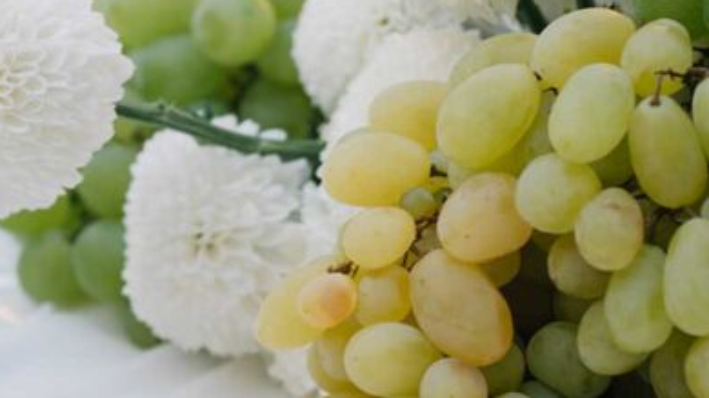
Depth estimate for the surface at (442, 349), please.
74.5 centimeters

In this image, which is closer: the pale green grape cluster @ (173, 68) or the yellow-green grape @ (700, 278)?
The yellow-green grape

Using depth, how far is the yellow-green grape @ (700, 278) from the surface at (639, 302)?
1.6 centimeters

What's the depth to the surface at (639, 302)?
72.5 centimeters

